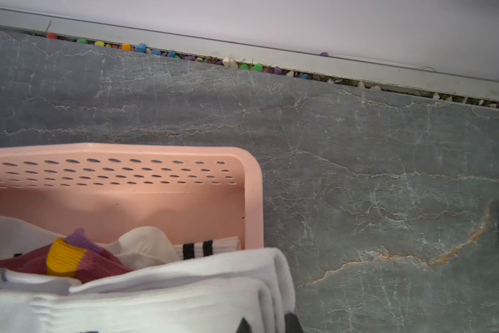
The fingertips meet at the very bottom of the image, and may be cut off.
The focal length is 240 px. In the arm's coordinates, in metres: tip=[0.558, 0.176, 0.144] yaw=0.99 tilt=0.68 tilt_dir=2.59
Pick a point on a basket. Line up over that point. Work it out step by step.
Basket: at (106, 152)
Where the gripper would land: (267, 331)
Offset right in the image ≈ -0.108 m
Offset up in the image ≈ 0.087 m
Image right, in the arm's axes = (cos(yaw), sin(yaw)) = (cos(0.99), sin(0.99)) = (0.549, 0.836)
Image up, in the arm's axes = (-sin(yaw), cos(yaw)) = (-0.836, 0.549)
Move = offset right × image right + offset up × image up = -0.108 × (0.549, 0.836) + 0.087 × (-0.836, 0.549) = (-0.132, -0.043) m
Target = tip + move = (0.558, 0.176) + (-0.132, -0.043) = (0.426, 0.133) m
Distance to move = √((-0.132)² + (-0.043)²) = 0.139 m
Lined up before the move (within 0.02 m)? 0.139 ≥ 0.02, so no
